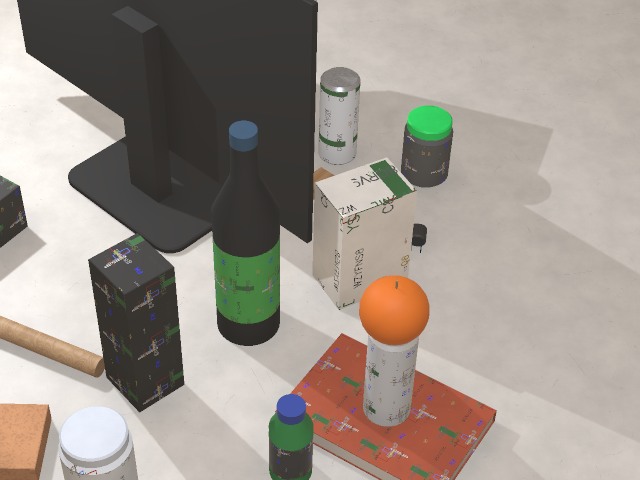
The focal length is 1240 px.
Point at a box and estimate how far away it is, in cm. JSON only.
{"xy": [138, 320], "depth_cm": 129.9}
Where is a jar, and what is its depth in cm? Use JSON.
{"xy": [427, 146], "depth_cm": 162.1}
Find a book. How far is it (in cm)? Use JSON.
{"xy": [403, 446], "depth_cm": 134.6}
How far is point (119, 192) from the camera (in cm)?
164.4
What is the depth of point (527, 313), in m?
1.518
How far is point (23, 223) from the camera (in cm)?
159.7
